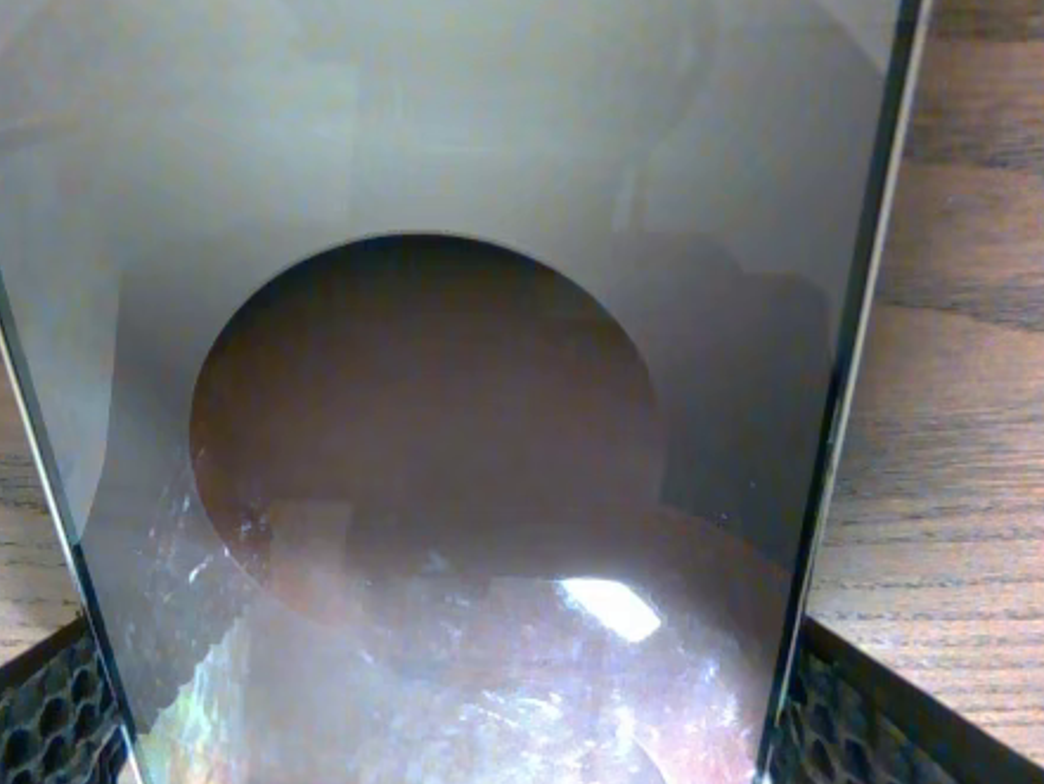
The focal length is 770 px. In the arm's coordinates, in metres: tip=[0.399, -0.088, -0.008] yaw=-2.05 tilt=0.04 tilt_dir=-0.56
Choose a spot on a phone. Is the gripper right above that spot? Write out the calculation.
Phone: pixel (424, 226)
Going straight down, the gripper lands at: (419, 666)
Offset right in the image ≈ 0.000 m
Offset up in the image ≈ 0.055 m
Image right, in the arm's axes = (cos(yaw), sin(yaw)) = (cos(-2.05), sin(-2.05)) = (-0.461, -0.887)
Image up, in the arm's axes = (-sin(yaw), cos(yaw)) = (0.887, -0.461)
Move = offset right × image right + offset up × image up = 0.000 × (-0.461, -0.887) + 0.055 × (0.887, -0.461) = (0.049, -0.025) m
Goal = tip + move = (0.399, -0.088) + (0.049, -0.025) = (0.448, -0.113) m
Distance to move = √(0.049² + (-0.025)²) = 0.055 m
Lined up (within 0.02 m)? 0.055 ≥ 0.02, so no
